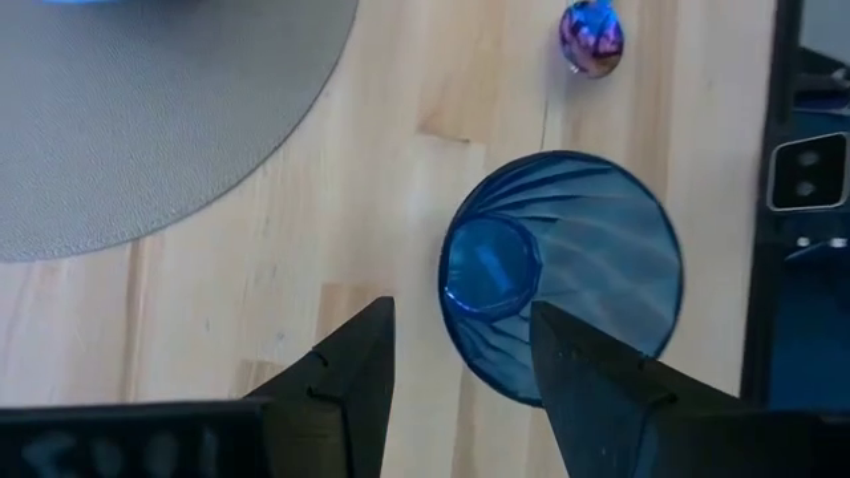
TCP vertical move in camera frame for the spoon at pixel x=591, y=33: up
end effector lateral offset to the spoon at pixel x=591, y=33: right by 8.3 cm
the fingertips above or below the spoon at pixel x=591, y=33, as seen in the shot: below
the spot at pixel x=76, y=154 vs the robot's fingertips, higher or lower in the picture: higher
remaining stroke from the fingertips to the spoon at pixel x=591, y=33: 17.6 cm
